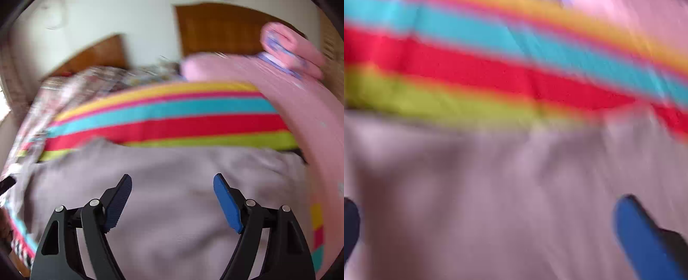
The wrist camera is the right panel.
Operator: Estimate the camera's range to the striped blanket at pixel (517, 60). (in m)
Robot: 0.351
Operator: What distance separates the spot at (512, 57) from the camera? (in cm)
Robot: 35.1
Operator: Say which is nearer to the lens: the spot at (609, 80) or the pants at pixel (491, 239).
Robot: pants at pixel (491, 239)
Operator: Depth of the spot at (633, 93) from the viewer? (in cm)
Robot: 40.3
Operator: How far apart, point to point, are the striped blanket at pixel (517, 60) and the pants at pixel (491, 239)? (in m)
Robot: 0.211
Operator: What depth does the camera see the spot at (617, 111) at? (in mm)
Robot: 365
